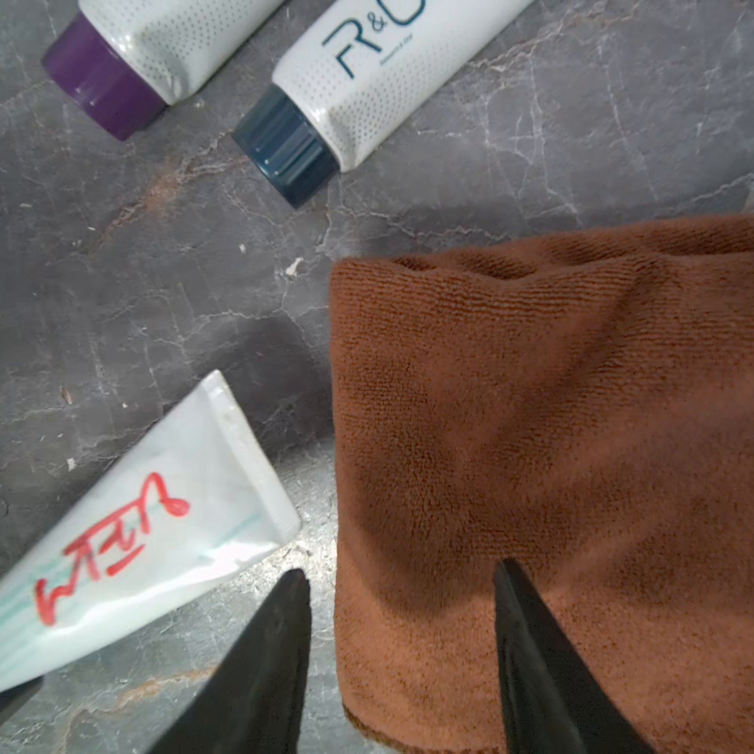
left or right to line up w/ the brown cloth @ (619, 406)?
The answer is right.
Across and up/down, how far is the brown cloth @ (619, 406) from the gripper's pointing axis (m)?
To center the brown cloth @ (619, 406) on the tool axis, the gripper moves 0.058 m to the right and 0.029 m up.
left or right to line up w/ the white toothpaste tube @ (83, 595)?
The answer is left.
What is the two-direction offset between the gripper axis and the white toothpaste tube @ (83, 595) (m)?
You'd move 0.095 m to the left and 0.025 m down.
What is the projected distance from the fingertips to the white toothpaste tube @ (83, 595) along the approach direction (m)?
Estimated 0.021 m.
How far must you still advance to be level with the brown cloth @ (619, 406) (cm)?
Approx. 3.5 cm.
